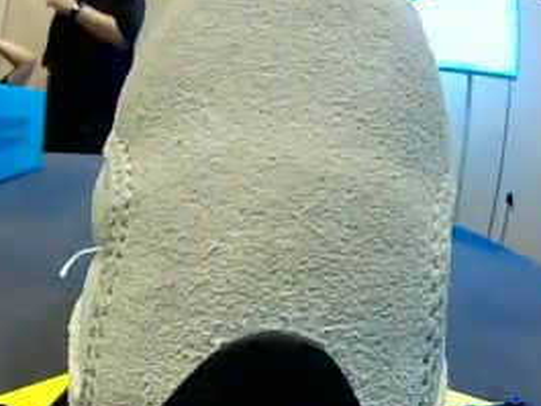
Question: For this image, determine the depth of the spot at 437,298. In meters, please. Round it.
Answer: 0.09 meters.

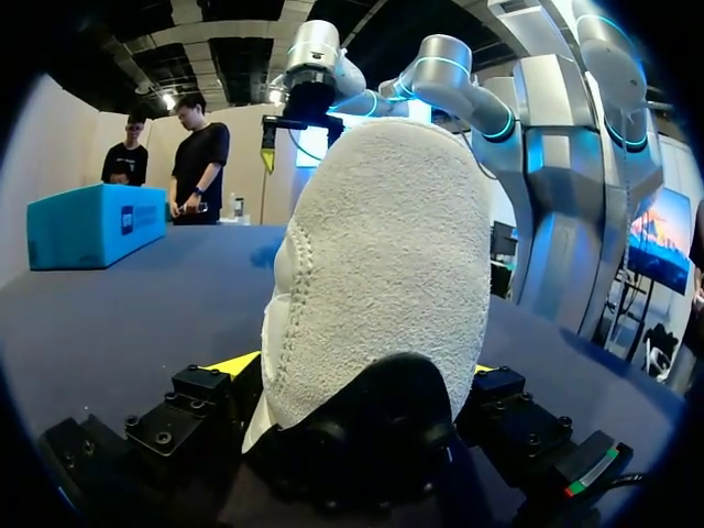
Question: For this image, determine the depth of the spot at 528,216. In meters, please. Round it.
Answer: 0.52 meters.

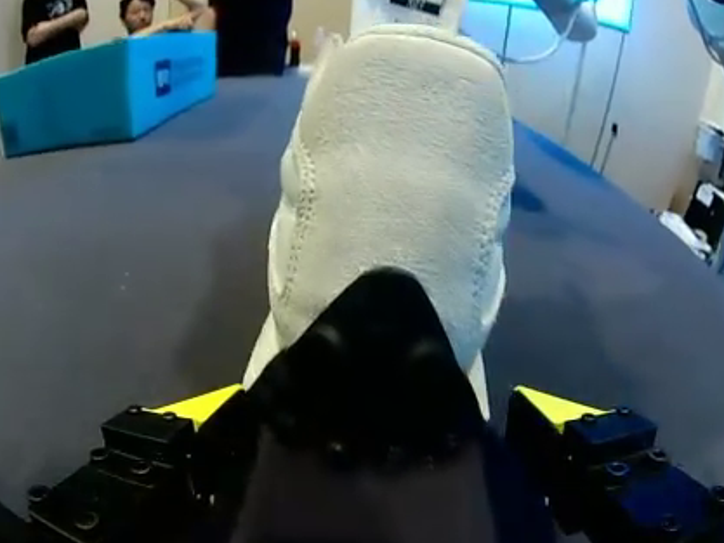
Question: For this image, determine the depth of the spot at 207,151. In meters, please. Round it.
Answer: 0.36 meters.

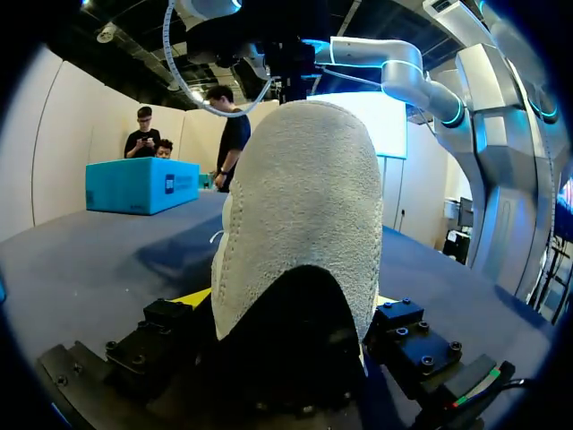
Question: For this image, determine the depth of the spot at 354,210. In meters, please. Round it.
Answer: 0.08 meters.

